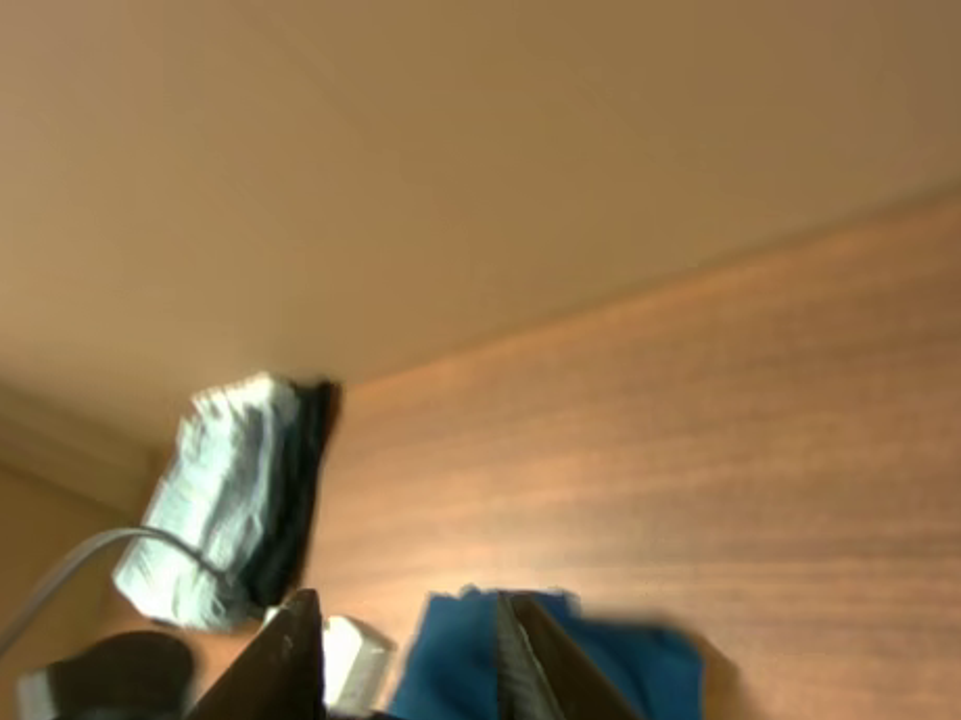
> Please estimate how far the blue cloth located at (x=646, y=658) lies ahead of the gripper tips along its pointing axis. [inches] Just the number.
8.9
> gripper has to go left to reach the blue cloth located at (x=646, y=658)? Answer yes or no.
no
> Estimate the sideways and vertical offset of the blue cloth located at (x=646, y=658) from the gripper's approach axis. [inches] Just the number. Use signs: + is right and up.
(5.2, -10.0)
